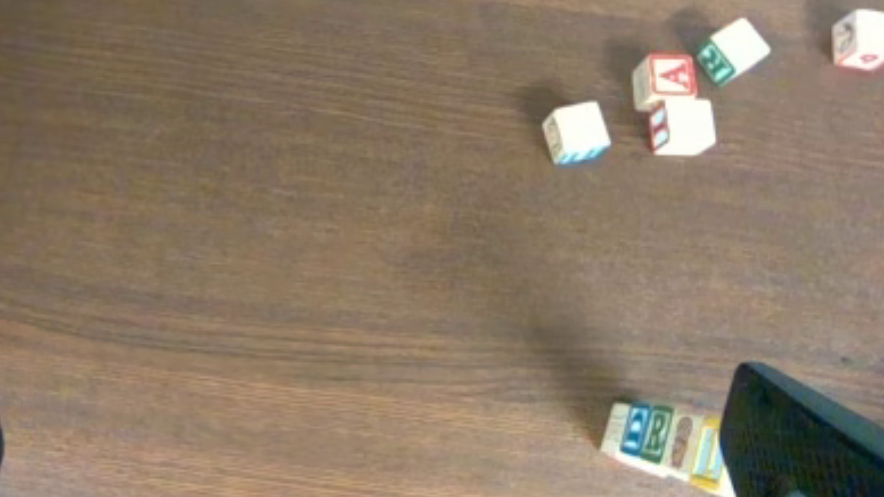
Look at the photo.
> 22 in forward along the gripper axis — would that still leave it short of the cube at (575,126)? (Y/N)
N.
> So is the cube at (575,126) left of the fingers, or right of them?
That's right.
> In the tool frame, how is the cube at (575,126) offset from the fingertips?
Shift 5.3 in to the right, 5.0 in down and 14.5 in forward.
